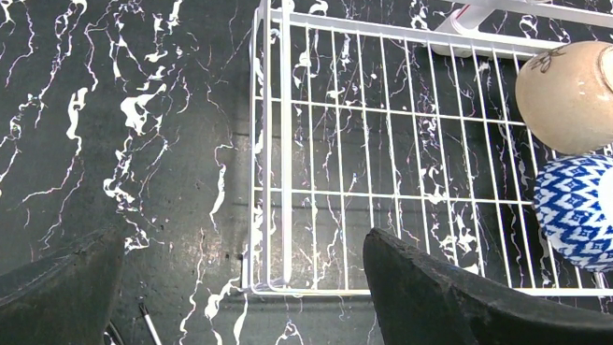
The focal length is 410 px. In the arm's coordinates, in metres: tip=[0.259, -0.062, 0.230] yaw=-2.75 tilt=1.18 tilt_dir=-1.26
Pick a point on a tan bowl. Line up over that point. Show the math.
Tan bowl: at (584, 81)
Spot straight below the gripper: (195, 279)
Gap right in the picture ≈ 0.339 m
Gap up in the picture ≈ 0.174 m
Picture right, in the arm's axes = (cos(yaw), sin(yaw)) = (cos(-2.75), sin(-2.75)) = (-0.924, -0.382)
Picture up, in the arm's axes = (-sin(yaw), cos(yaw)) = (0.382, -0.924)
Move = gap right × picture right + gap up × picture up = 0.339 × (-0.924, -0.382) + 0.174 × (0.382, -0.924) = (-0.247, -0.290) m
New position = tip + move = (0.259, -0.062) + (-0.247, -0.290) = (0.012, -0.352) m
Length of the move = √((-0.247)² + (-0.290)²) = 0.381 m
Already lined up (within 0.02 m)? 0.381 ≥ 0.02, so no
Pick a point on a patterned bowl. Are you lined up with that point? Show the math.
Patterned bowl: at (592, 202)
Spot straight below the gripper: (195, 279)
Gap right in the picture ≈ 0.336 m
Gap up in the picture ≈ 0.064 m
Picture right, in the arm's axes = (cos(yaw), sin(yaw)) = (cos(-2.75), sin(-2.75)) = (-0.924, -0.382)
Picture up, in the arm's axes = (-sin(yaw), cos(yaw)) = (0.382, -0.924)
Move = gap right × picture right + gap up × picture up = 0.336 × (-0.924, -0.382) + 0.064 × (0.382, -0.924) = (-0.286, -0.187) m
New position = tip + move = (0.259, -0.062) + (-0.286, -0.187) = (-0.027, -0.249) m
Length of the move = √((-0.286)² + (-0.187)²) = 0.342 m
Lined up (within 0.02 m)? 0.342 ≥ 0.02, so no
